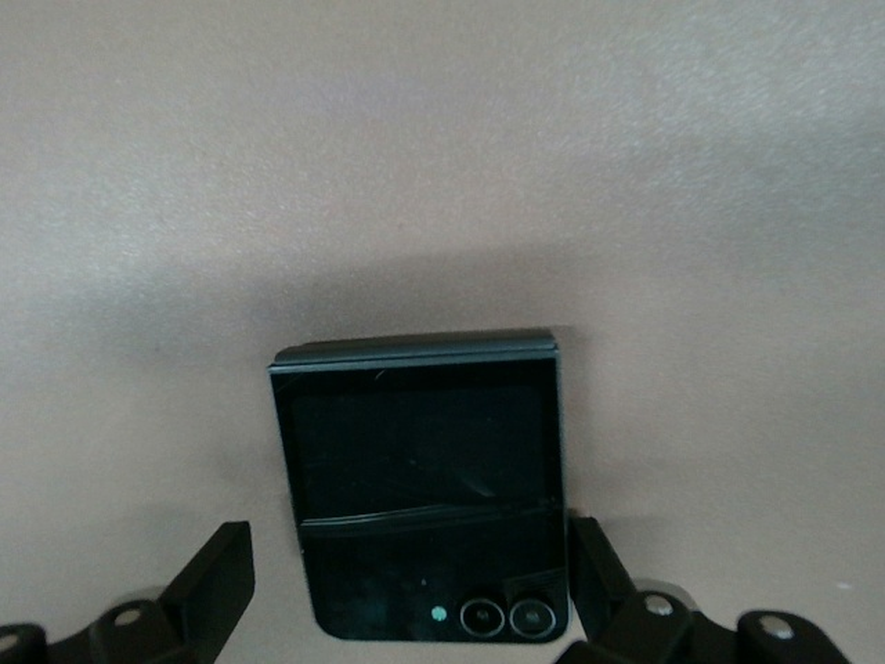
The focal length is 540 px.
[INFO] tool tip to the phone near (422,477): 0.040 m.
